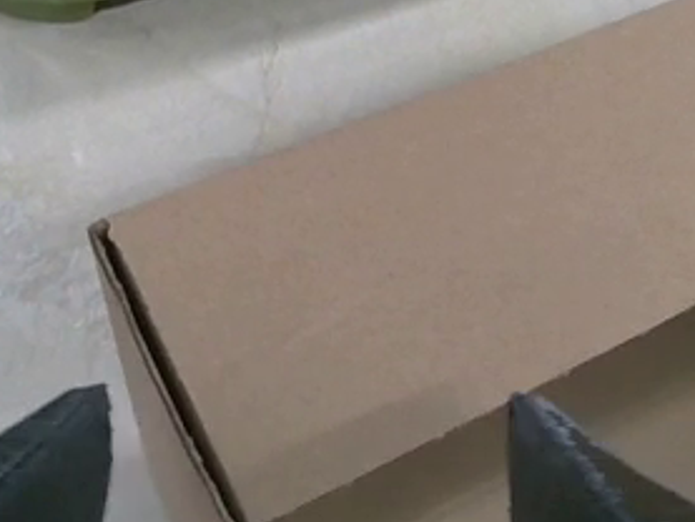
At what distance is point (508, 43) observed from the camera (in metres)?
0.407

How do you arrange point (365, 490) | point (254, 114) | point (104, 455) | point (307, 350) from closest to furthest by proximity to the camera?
point (104, 455) < point (307, 350) < point (365, 490) < point (254, 114)

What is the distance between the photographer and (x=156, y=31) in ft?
1.248

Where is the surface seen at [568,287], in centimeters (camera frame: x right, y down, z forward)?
(4.1, 0.5, 18.0)

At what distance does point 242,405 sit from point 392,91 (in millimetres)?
246

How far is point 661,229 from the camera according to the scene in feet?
0.615

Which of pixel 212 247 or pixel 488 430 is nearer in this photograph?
pixel 212 247

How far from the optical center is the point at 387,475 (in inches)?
13.43

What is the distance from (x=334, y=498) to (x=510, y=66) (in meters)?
0.186

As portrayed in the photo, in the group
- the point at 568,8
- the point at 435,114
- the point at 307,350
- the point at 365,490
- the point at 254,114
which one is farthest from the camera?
the point at 568,8

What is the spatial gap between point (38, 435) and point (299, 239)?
0.069 metres

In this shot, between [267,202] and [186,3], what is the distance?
23.1 cm

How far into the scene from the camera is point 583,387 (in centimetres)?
36.4

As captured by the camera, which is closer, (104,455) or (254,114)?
(104,455)

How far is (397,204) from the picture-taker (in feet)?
0.600

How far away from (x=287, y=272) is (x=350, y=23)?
243 millimetres

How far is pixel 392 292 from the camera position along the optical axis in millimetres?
176

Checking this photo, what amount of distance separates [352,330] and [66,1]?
0.230 m

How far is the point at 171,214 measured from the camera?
0.578 feet

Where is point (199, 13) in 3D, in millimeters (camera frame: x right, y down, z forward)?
(-58, -98, 386)

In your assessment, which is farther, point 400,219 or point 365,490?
point 365,490

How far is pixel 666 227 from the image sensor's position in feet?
0.616

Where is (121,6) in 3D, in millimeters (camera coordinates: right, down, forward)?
(-88, -99, 381)
